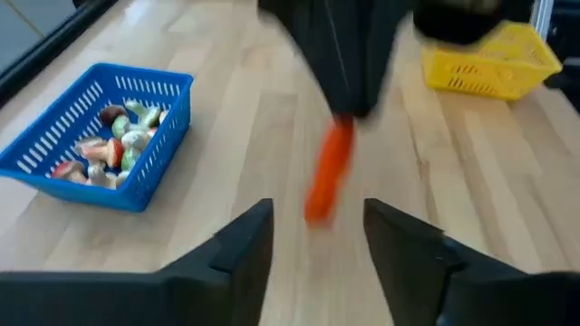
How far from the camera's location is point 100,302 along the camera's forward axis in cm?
3.6

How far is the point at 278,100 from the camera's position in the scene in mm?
378

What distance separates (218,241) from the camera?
72 mm

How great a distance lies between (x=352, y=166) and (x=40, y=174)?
0.970 feet

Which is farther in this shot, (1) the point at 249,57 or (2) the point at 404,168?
(1) the point at 249,57

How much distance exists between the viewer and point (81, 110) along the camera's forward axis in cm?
29.8

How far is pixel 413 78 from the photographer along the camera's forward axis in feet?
1.380

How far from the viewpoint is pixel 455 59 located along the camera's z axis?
1.187 ft

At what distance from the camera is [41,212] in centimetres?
26.5

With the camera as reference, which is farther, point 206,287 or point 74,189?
point 74,189

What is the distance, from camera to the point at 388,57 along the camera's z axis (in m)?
0.104

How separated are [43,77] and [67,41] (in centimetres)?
8.1

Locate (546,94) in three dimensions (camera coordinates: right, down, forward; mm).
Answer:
(360, -101, 411)

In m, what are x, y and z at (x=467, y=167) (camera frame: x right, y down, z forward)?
(0.193, 0.001, 0.322)

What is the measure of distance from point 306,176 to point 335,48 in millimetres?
211

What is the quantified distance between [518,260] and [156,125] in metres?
0.379
